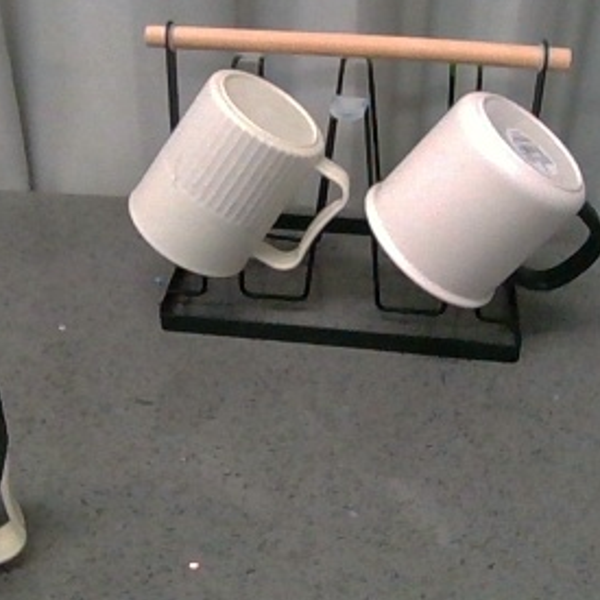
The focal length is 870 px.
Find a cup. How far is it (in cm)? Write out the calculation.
Position in the image: (232, 166)
Edge pixels: (188, 270), (300, 106)
Size in the image = √((300 - 188)² + (270 - 106)²) = 199 px
True size ≈ 11.6 cm
Depth = focal length · true size / size in the image = 870 · 11.6 / 199 = 50.7 cm
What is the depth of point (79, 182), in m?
0.716
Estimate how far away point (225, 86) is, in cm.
48.6
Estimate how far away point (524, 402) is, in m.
0.500
